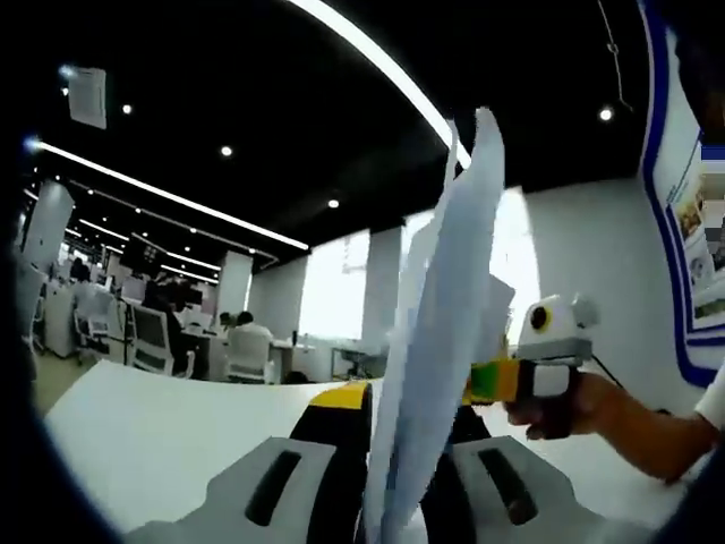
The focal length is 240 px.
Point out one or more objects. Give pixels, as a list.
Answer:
- white worktop (170, 436)

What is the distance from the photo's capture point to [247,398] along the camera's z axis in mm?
581

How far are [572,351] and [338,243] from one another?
4.41m

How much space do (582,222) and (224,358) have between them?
406.1 centimetres

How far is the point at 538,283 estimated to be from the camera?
6.748 feet

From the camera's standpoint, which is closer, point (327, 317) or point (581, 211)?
point (581, 211)

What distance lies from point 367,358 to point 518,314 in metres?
1.85

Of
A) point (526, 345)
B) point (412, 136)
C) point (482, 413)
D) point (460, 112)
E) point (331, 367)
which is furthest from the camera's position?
point (331, 367)

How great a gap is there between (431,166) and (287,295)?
411.9 centimetres

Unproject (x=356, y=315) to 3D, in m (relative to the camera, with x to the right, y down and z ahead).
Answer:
(-0.444, 0.651, 3.612)

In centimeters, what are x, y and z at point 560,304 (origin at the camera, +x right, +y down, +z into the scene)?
(17.3, 3.1, 18.9)

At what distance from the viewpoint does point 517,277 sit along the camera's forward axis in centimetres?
222.7

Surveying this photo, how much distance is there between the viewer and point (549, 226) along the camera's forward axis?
2.06 metres

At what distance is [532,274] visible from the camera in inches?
83.46

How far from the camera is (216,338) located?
7.087 feet

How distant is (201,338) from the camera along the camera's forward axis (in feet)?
7.06

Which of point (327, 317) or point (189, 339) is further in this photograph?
point (327, 317)

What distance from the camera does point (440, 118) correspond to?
4.983 feet
